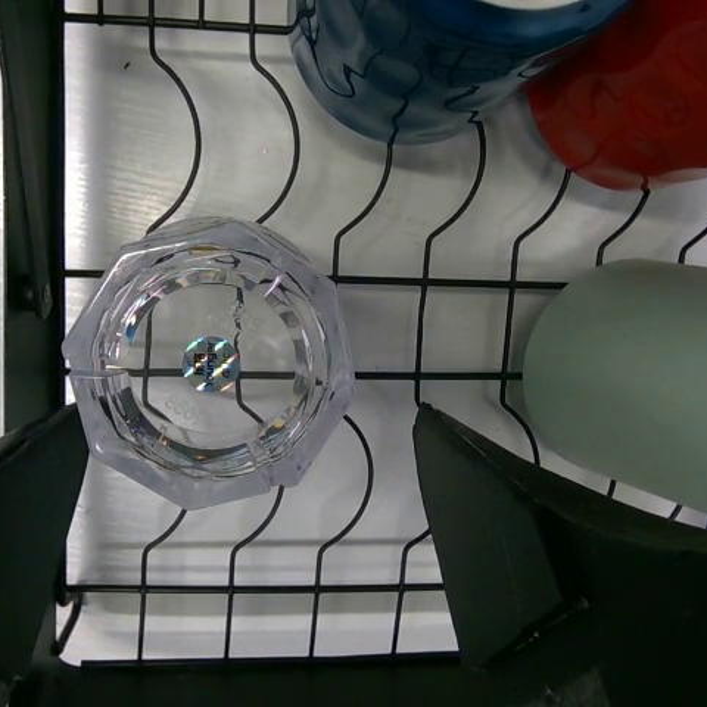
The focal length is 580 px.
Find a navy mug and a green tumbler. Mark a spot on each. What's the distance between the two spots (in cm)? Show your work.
Navy mug: at (410, 69), depth ≈ 15.8 cm
Green tumbler: at (626, 367), depth ≈ 18.0 cm
Gap in the image plane ≈ 11.0 cm
Depth gap = 18.0 − 15.8 = 2.2 cm
Distance = √(gap in the image plane² + depth gap²) = √(11.0² + 2.2²) = 11.2 cm
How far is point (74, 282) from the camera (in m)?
0.24
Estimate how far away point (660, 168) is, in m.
0.19
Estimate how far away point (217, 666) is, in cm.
24.1
